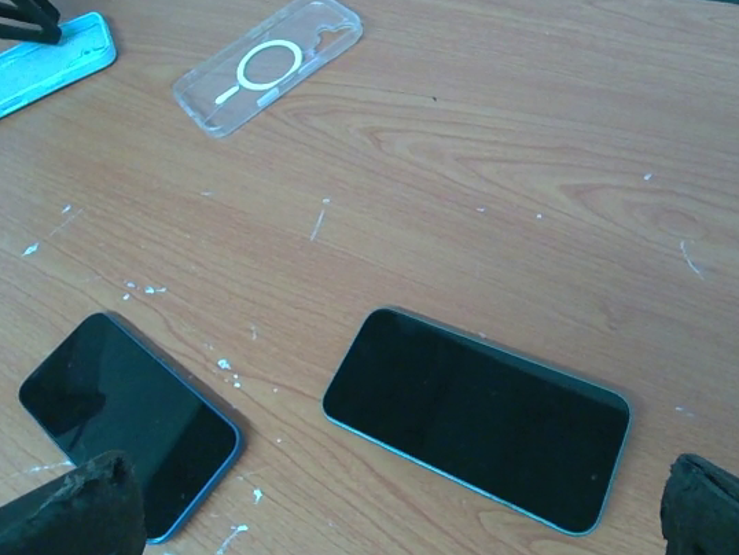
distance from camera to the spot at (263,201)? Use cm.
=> The depth is 37.4 centimeters.
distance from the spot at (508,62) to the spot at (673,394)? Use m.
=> Roughly 0.255 meters.
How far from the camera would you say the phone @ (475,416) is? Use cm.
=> Around 26.7 centimeters.
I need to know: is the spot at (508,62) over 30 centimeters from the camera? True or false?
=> true
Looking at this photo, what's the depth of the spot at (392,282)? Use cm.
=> It's roughly 32.2 centimeters from the lens.
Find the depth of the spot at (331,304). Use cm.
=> Somewhere near 32.4 centimeters.
